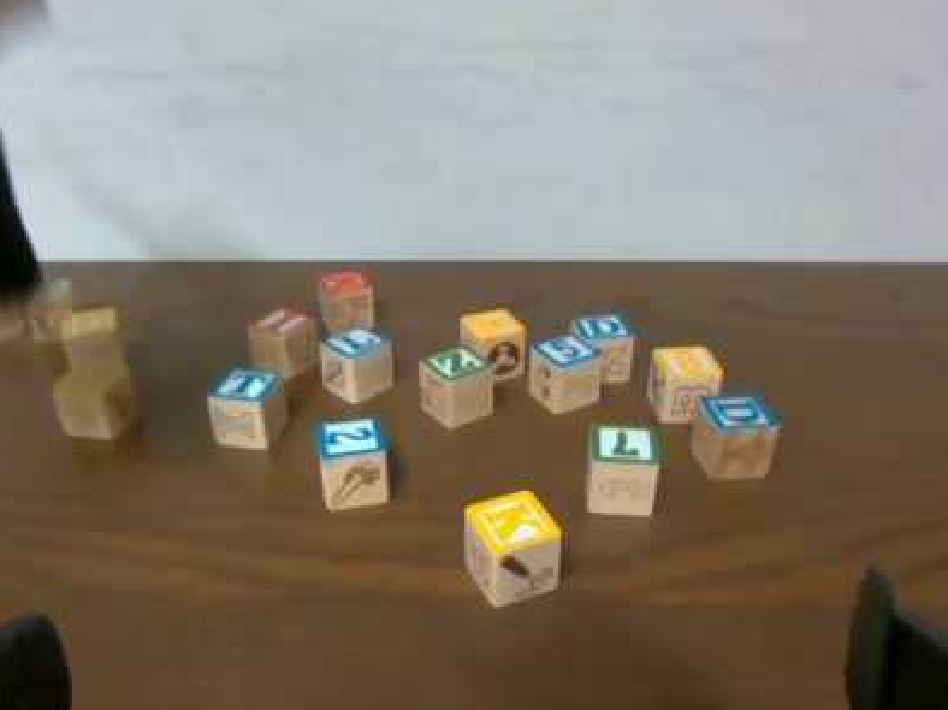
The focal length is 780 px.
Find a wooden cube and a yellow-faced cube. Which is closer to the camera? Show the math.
Wooden cube: at (513, 540), depth ≈ 30.3 cm
Yellow-faced cube: at (684, 367), depth ≈ 41.6 cm
Depths: 30.3 < 41.6
Closer to the camera: wooden cube
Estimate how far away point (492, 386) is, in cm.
42.1
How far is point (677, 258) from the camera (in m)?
0.607
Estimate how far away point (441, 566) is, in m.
0.333
